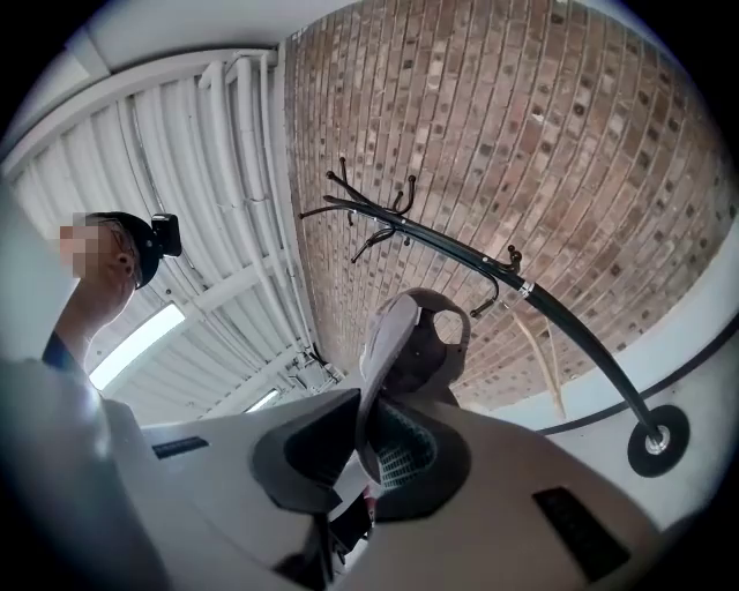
For the surface at (x=428, y=226) versus the surface at (x=282, y=240), closer to the camera is the surface at (x=428, y=226).
The z-distance from the camera to the surface at (x=226, y=396) is 8.3 feet.
The depth of the surface at (x=422, y=252) is 2.7 feet.
